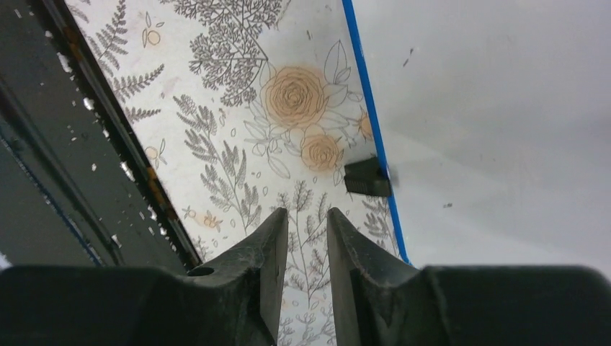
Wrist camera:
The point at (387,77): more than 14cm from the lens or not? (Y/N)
Y
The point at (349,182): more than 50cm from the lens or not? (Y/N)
N
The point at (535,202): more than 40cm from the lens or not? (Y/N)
N
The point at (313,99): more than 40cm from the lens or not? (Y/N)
N
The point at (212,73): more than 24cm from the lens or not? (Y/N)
N
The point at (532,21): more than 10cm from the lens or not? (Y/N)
Y
